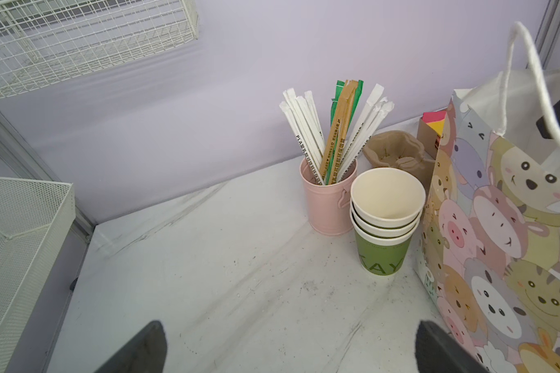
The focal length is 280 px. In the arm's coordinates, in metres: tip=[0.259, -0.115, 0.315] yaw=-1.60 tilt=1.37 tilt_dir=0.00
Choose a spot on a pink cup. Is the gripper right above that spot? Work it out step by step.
Pink cup: at (326, 199)
Where the gripper would land: below the image
Error right in the image ≈ 0.025 m
Error up in the image ≈ 0.281 m
Image right, in the arm's axes = (cos(yaw), sin(yaw)) = (cos(-1.60), sin(-1.60)) = (-0.029, -1.000)
Image up, in the arm's axes = (-sin(yaw), cos(yaw)) = (1.000, -0.029)
Move = error right * image right + error up * image up = 0.025 * (-0.029, -1.000) + 0.281 * (1.000, -0.029) = (0.280, -0.033) m
Goal = tip + move = (0.259, -0.115) + (0.280, -0.033) = (0.539, -0.148) m
Distance to move = sqrt(0.280^2 + (-0.033)^2) = 0.282 m
Lined up (within 0.02 m)? 0.282 >= 0.02, so no
